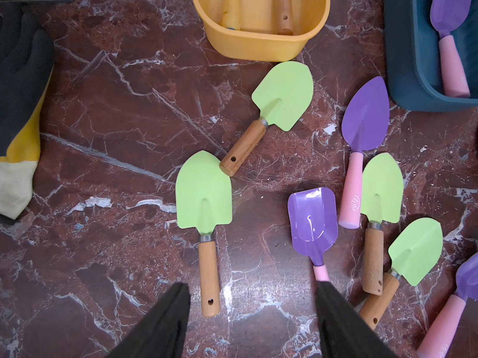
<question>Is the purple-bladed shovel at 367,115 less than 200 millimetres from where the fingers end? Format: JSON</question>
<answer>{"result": false}</answer>
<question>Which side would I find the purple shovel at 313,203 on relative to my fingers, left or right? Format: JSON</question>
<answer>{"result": "right"}</answer>
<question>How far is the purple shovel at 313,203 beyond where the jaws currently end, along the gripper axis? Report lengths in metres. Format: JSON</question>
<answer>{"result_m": 0.168}</answer>
